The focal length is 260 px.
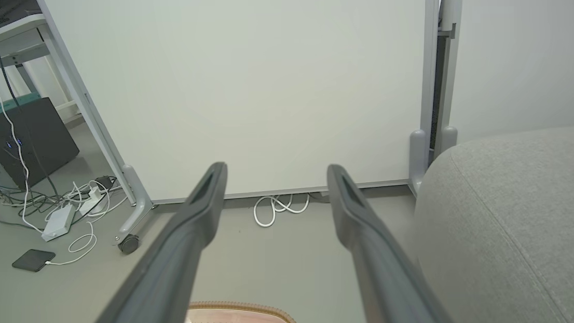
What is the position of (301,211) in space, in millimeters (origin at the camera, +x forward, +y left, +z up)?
(873, -47, -169)

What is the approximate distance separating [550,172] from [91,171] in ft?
6.90

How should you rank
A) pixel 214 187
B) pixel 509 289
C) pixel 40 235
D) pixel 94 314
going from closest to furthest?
1. pixel 214 187
2. pixel 509 289
3. pixel 94 314
4. pixel 40 235

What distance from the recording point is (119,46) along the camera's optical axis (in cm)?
67.6

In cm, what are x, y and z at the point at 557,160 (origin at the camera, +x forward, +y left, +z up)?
(31.8, -34.7, 0.1)

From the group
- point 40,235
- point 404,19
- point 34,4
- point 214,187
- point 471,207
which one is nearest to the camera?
point 214,187

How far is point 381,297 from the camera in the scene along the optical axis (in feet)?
0.20

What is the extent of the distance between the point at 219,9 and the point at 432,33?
510 mm

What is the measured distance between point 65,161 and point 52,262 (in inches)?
52.59

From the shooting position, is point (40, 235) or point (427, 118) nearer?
point (427, 118)

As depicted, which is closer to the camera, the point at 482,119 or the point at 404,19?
the point at 404,19

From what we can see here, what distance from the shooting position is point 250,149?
799 mm

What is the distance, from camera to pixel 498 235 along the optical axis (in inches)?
10.99

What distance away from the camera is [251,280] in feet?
2.22

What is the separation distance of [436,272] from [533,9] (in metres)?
0.61

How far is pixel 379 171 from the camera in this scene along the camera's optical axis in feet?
2.60

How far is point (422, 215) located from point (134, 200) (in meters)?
1.13

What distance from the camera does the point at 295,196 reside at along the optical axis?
0.94m

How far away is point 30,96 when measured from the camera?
1589 millimetres

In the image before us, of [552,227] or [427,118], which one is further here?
[427,118]

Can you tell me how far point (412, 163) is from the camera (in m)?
0.76

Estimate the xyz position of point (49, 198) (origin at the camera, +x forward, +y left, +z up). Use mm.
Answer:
(1305, 1294, -200)

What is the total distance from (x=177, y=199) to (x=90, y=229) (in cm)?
43.3
